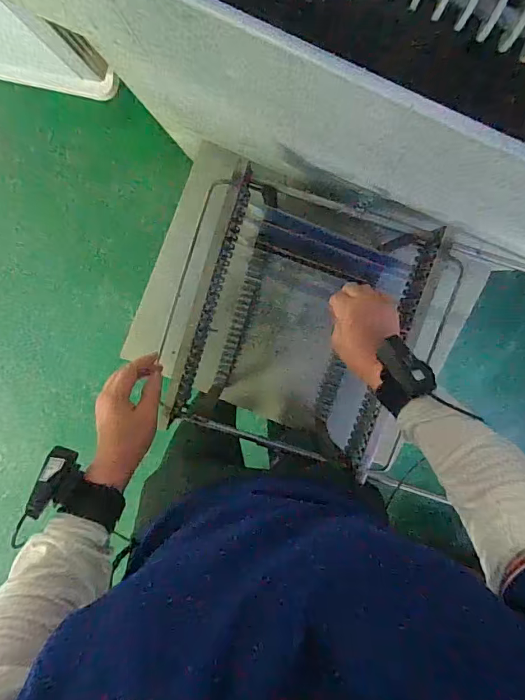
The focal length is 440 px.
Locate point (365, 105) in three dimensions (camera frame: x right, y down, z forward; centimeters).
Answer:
(13.2, -31.3, 55.0)

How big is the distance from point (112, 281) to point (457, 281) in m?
1.100

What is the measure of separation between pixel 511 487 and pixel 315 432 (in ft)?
1.568

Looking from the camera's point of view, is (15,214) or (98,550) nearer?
(98,550)

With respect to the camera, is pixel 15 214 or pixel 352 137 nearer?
pixel 352 137

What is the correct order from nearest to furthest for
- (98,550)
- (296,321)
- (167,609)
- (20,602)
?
(167,609) → (20,602) → (98,550) → (296,321)

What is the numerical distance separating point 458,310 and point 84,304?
1108 mm

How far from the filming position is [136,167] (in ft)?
4.274

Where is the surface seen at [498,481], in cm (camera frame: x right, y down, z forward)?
(21.3, 11.8, 38.8)

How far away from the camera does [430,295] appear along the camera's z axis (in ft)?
2.015

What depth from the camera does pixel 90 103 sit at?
1.246 metres

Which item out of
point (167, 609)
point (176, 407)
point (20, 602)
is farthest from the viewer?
point (176, 407)

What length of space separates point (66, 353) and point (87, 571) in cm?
114.3

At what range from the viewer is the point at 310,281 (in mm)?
820

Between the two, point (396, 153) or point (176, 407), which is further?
point (176, 407)

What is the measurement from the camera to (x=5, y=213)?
1355 mm

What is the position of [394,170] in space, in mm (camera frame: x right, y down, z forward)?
(180, -245, 586)

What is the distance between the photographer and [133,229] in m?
1.348

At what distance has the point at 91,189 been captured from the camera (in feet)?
4.381

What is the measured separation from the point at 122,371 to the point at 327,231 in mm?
442

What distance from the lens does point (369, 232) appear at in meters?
0.731

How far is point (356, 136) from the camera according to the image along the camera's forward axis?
58.5 centimetres

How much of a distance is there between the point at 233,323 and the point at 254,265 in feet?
0.386
